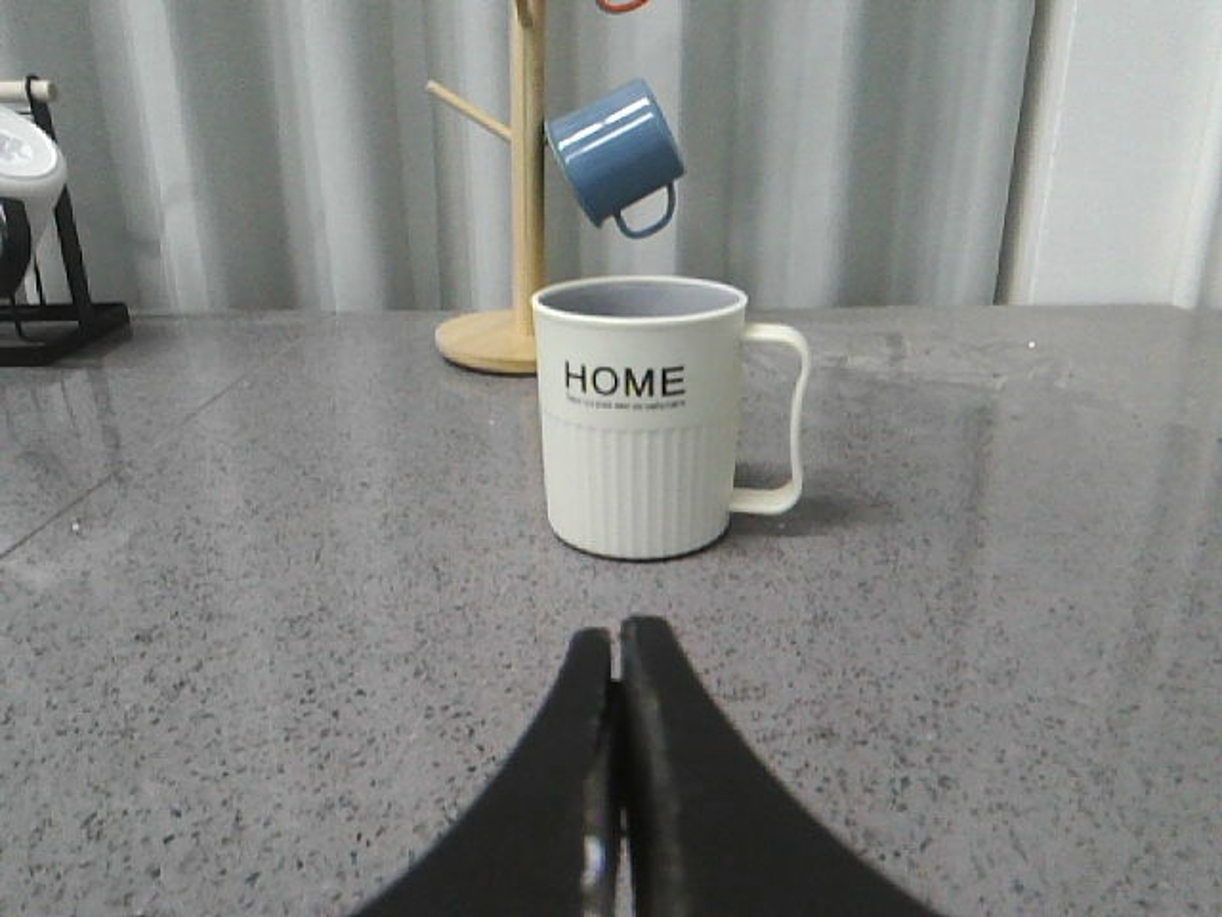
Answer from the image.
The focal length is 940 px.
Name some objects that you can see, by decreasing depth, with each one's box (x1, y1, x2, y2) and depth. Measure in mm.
- black metal rack: [0, 75, 130, 367], 689 mm
- wooden mug tree: [428, 0, 546, 374], 629 mm
- blue mug: [544, 78, 684, 239], 573 mm
- white mug: [533, 277, 810, 560], 337 mm

